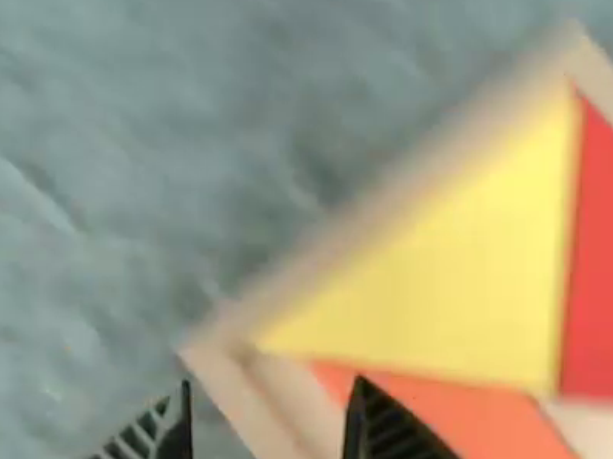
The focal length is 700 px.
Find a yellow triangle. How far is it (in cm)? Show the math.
Position in the image: (455, 298)
Edge pixels: (410, 211), (555, 386)
Apparent size = √((555 − 410)² + (386 − 211)²) = 227 px
Actual size ≈ 5.0 cm
Depth = focal length × actual size / apparent size = 700 × 5.0 / 227 = 15.4 cm
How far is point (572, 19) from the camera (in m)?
0.161
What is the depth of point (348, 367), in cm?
15.7
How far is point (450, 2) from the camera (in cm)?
16.2
